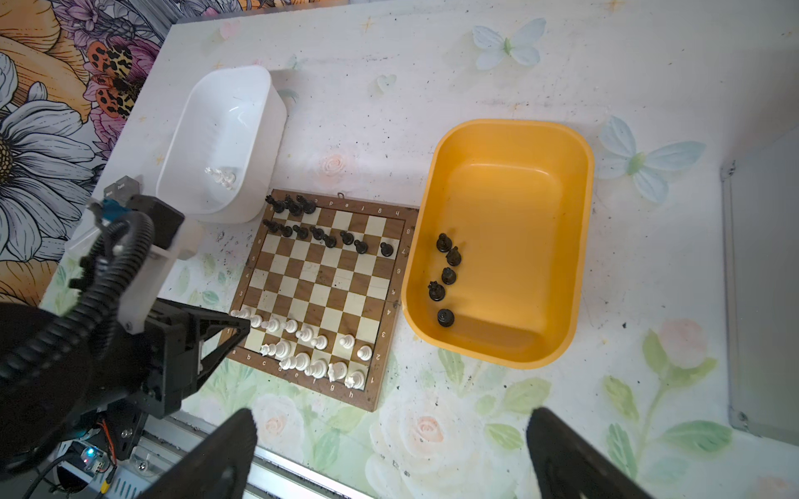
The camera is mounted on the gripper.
(1) Judging by the photo, are the gripper fingertips left of the board near column 331, row 288 or right of it?
Solution: right
(2) Holding the gripper in place, does the yellow plastic tray near column 506, row 200 have to shift left to align with it horizontally? Answer yes or no.
Solution: Yes
(3) In the image, is the board near column 331, row 288 down or up with respect to the yellow plastic tray near column 506, row 200?
Solution: down
